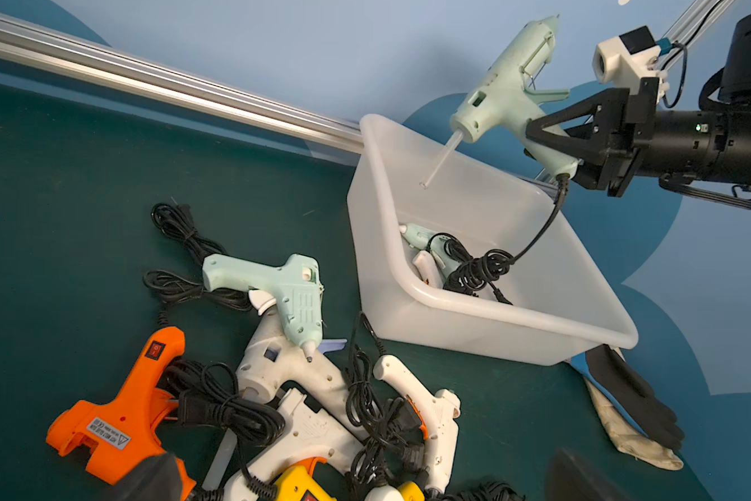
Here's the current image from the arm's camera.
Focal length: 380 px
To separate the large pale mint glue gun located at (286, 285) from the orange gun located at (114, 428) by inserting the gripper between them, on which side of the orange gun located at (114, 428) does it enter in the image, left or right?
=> Right.
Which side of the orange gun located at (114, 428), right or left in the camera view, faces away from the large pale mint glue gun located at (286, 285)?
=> Left.
